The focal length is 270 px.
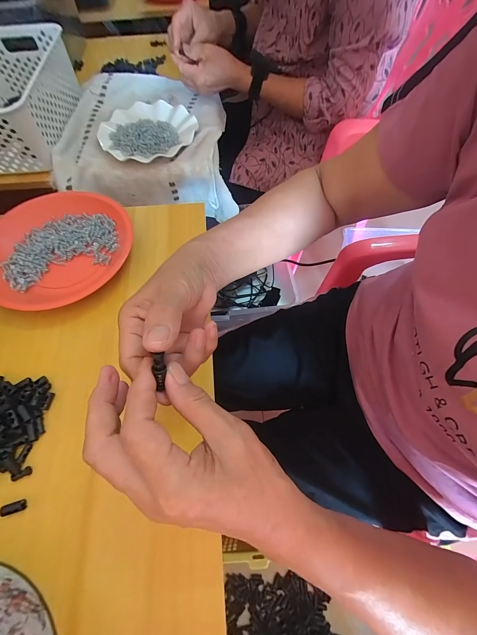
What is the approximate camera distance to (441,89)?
0.637 feet

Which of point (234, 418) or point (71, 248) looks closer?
point (234, 418)

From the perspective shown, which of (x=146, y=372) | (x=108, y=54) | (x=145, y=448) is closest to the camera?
(x=145, y=448)

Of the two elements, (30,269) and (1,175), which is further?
(1,175)

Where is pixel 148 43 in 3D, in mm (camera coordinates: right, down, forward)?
(-249, -761, 744)

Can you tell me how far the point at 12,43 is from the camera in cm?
55.0

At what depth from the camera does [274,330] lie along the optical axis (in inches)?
17.56

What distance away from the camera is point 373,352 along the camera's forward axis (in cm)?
34.2

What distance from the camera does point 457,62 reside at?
182 mm

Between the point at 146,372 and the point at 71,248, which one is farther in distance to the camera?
the point at 71,248

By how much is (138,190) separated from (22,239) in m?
0.223

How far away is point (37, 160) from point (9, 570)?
58.7cm

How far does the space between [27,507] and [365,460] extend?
381mm

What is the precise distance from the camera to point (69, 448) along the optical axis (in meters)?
0.272

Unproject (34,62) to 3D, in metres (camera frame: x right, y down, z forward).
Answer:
(-0.439, -0.551, 0.579)

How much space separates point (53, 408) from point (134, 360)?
0.529ft

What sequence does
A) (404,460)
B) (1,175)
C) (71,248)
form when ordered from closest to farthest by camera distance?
(404,460)
(71,248)
(1,175)

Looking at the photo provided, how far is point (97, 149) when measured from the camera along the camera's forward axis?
517 mm

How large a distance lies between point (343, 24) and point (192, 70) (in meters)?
0.281

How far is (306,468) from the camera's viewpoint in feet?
1.201

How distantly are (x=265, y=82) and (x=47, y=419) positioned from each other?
67.4cm

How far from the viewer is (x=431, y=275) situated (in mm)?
217

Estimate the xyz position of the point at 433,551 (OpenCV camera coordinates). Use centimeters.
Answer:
(16.0, 19.2, 22.0)
